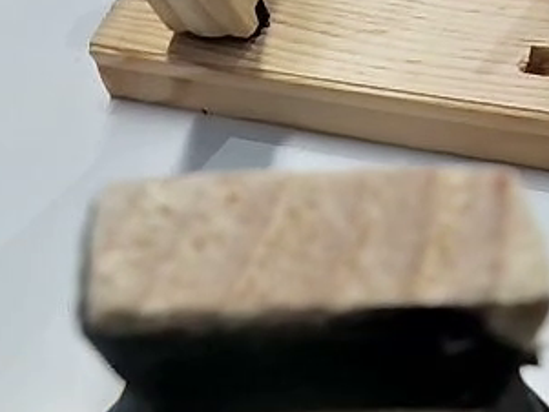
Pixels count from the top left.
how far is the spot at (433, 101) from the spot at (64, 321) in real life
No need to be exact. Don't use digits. one hundred fifty millimetres
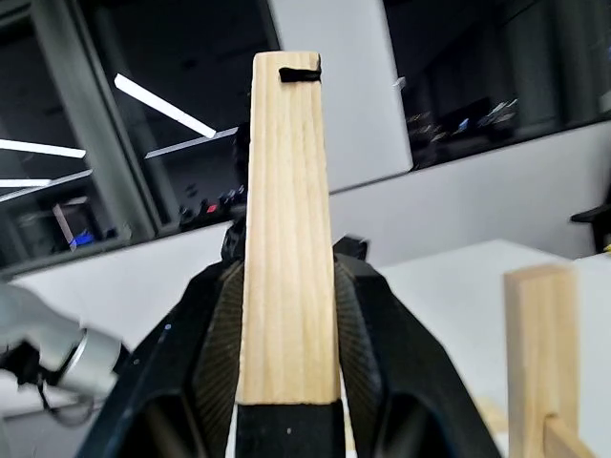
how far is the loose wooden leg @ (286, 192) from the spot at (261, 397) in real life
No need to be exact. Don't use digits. sixty-three millimetres
